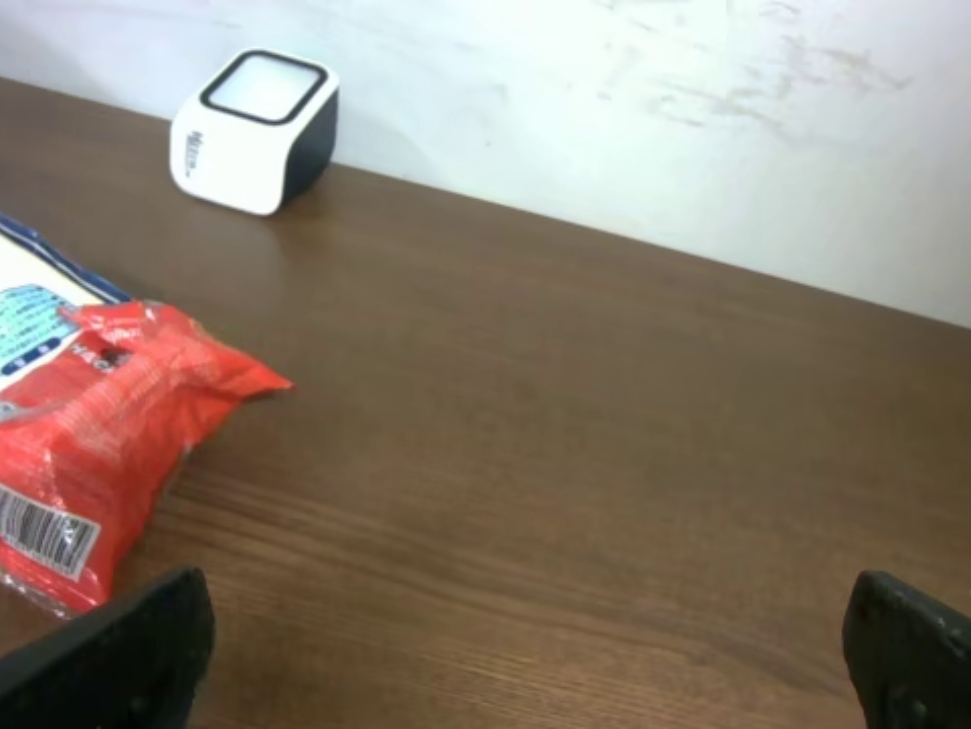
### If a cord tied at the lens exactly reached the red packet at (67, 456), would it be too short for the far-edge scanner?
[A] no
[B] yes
B

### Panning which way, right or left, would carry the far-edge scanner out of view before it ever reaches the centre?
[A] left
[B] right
B

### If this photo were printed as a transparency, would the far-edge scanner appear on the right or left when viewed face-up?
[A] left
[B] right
A

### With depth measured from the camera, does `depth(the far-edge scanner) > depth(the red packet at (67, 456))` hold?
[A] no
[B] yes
B

